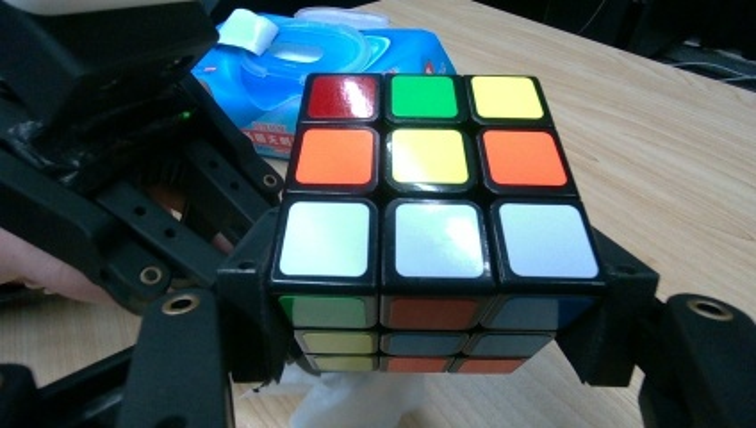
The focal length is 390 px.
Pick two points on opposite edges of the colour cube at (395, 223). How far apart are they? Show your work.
Physical size ≈ 5.0 cm
Edges: (281, 222), (589, 225)
Size in the image = √((589 - 281)² + (225 - 222)²) = 308 px
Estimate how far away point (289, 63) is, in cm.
28.8
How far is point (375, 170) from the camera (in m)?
0.068
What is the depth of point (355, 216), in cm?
6.3
